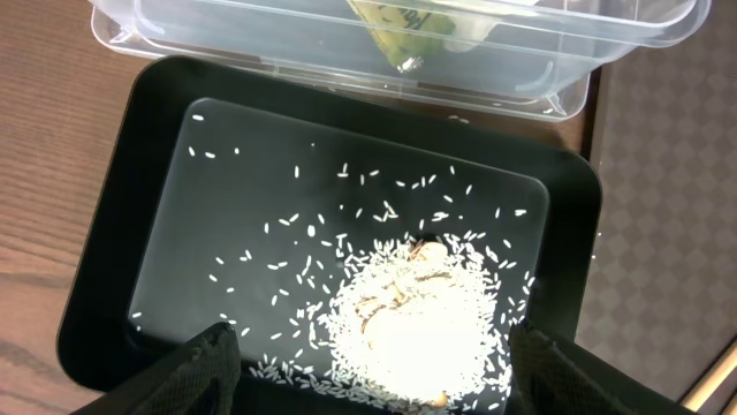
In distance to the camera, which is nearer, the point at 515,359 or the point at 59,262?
the point at 515,359

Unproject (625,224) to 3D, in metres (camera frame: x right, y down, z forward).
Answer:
(0.169, 0.011, 0.246)

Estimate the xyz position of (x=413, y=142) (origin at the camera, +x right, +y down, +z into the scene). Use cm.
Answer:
(2.7, -4.2, 24.0)

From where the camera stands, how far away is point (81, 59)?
0.828 feet

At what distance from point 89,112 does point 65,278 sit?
11.1 cm

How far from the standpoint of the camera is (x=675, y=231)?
0.246 metres

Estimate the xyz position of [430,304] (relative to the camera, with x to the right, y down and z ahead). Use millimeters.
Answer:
(37, 60, 234)

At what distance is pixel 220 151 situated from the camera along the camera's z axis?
0.244m

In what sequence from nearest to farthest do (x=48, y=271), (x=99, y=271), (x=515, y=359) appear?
(x=515, y=359), (x=99, y=271), (x=48, y=271)

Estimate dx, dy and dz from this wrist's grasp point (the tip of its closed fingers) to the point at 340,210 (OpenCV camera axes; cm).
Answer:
(-1.9, -3.2, 14.7)

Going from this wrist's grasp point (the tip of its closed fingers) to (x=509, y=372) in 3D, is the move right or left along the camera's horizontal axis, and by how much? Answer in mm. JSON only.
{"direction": "right", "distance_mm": 32}

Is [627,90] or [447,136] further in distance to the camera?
[627,90]

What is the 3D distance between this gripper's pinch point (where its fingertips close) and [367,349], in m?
0.148

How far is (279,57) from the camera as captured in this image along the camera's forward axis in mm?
241

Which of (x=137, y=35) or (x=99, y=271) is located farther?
(x=137, y=35)

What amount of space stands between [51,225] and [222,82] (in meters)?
0.150

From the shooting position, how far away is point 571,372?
2.55 inches

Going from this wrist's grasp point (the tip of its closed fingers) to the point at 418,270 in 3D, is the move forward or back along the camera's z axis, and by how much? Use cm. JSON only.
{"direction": "forward", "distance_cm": 14.2}

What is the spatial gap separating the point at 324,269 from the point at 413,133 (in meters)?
0.102

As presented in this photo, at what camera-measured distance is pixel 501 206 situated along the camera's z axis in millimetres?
245

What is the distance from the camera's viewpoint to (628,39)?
0.156 metres

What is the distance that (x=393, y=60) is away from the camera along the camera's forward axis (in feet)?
0.753

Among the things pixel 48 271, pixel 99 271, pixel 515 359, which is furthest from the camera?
pixel 48 271

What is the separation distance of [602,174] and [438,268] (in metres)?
0.128

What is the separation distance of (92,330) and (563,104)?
324 millimetres

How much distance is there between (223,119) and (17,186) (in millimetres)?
144

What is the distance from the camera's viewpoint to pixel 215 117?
24.5cm
